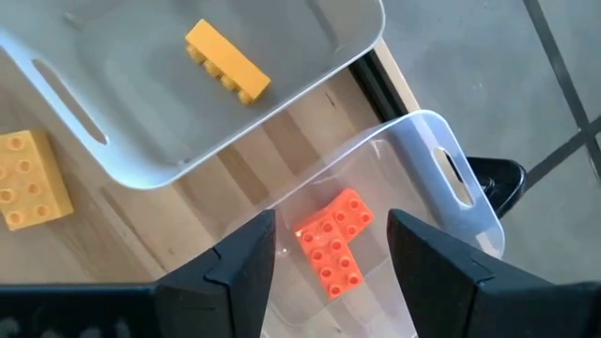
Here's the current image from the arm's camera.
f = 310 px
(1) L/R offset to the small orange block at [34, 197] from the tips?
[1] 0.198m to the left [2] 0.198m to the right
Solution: 1
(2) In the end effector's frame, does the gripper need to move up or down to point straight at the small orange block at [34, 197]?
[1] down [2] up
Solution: 1
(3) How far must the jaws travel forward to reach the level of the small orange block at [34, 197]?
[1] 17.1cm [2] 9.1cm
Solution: 2
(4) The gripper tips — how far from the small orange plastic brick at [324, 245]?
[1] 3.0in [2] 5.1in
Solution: 2
